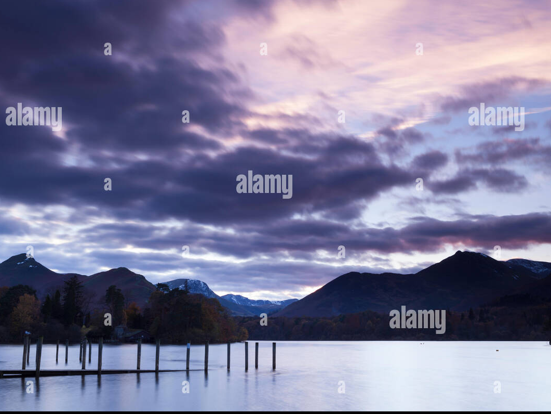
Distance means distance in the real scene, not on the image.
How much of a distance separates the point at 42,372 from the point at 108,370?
7.34m

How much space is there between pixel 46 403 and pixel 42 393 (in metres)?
6.26

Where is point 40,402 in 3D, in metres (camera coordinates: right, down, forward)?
(-18.26, 15.20, 43.24)

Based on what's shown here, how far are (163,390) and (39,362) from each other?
12.8m

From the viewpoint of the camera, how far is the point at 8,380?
184 ft

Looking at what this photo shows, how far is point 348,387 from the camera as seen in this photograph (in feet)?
212

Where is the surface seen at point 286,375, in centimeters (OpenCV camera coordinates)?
(146, 2287, 7615)

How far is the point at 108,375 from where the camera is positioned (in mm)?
67036

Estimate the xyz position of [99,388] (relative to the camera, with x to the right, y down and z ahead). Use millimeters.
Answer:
(-16714, 17276, 53048)

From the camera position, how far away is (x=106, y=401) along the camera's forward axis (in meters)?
45.0

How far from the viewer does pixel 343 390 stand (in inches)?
2348

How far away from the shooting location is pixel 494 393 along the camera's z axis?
60629mm

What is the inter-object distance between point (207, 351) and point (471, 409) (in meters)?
32.4

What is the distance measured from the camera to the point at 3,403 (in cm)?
4136

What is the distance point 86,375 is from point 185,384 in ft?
47.0

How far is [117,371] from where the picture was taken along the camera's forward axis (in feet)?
202
